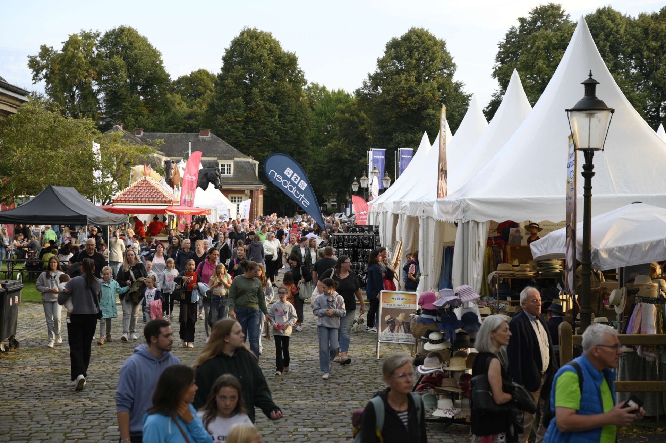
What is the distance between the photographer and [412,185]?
2358 cm

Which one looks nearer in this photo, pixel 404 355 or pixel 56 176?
pixel 404 355

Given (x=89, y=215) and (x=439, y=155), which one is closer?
(x=439, y=155)

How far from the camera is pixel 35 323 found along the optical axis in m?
16.0

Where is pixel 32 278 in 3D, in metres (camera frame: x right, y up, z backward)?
(-10.22, -1.92, -24.89)

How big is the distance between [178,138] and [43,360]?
64.7m

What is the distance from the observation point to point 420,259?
53.4 feet

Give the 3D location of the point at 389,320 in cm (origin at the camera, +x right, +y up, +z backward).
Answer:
(89, -154, -1145)

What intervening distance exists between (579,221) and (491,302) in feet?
6.21

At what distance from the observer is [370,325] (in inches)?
598

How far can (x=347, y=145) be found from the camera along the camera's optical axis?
65062mm

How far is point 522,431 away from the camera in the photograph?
217 inches

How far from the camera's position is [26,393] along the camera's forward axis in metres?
9.52

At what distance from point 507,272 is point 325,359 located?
122 inches

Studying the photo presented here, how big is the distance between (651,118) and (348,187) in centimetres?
2684

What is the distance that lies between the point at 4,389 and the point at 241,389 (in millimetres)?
6423

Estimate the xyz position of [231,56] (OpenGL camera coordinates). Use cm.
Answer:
(-984, 1592, -7075)

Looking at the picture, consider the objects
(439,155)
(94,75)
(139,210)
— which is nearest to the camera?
(439,155)

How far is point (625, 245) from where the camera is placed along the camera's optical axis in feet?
27.3

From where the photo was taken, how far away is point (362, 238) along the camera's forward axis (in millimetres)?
20906

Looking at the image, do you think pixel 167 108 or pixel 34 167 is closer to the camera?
pixel 34 167

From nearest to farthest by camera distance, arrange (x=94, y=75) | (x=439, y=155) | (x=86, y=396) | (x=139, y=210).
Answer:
1. (x=86, y=396)
2. (x=439, y=155)
3. (x=139, y=210)
4. (x=94, y=75)

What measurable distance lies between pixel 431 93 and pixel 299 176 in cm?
4336
